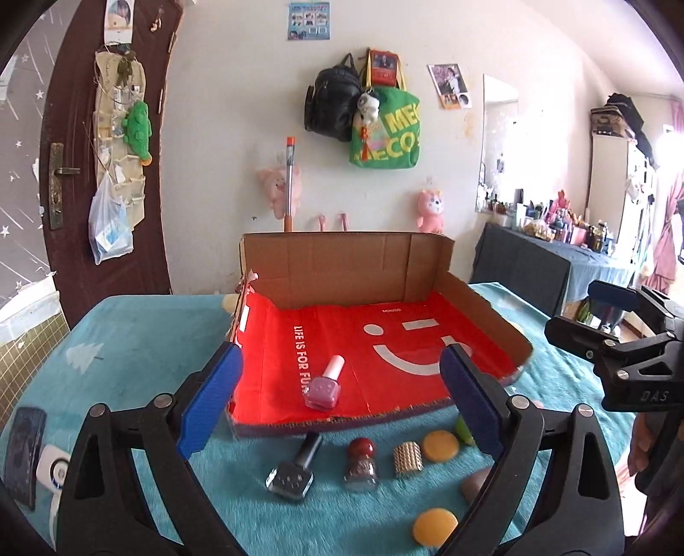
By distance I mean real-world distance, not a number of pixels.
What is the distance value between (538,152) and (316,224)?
1.560 meters

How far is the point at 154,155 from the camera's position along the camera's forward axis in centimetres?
95.9

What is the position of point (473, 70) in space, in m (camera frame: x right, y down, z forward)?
(0.763, -1.158, 1.031)

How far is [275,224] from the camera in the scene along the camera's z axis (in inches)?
49.56

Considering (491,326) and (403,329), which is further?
(403,329)

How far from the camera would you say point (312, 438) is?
0.695 ft

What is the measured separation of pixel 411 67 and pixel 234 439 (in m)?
1.532

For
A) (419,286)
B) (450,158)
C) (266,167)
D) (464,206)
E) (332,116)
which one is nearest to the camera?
(419,286)

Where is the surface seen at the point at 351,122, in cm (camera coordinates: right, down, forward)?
(5.0, -63.4, 98.1)

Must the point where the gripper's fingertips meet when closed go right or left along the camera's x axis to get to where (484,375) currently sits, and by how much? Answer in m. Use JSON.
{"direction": "right", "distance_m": 0.053}

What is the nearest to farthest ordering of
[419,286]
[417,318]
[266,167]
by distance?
[417,318] < [419,286] < [266,167]

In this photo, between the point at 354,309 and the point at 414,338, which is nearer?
the point at 414,338

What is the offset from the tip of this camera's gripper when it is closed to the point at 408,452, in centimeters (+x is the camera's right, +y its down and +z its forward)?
(6.2, 12.6, 6.1)

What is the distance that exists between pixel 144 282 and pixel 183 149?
26.42 inches

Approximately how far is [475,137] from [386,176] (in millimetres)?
603

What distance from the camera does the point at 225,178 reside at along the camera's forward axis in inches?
44.67

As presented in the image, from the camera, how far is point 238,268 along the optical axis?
1320 millimetres

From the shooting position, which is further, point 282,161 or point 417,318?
point 282,161

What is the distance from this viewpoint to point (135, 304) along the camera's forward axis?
411 millimetres

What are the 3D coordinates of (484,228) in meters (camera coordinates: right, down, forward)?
(0.876, -0.272, 1.412)

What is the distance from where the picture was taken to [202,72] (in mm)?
888

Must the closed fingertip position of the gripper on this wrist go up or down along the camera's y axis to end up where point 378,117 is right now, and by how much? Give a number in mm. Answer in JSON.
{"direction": "up", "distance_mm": 676}

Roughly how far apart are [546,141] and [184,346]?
2.157 meters

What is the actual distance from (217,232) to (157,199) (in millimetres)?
383

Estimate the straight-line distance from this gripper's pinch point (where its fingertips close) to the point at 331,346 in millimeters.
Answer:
240

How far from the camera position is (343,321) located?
422 millimetres

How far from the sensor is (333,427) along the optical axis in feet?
0.716
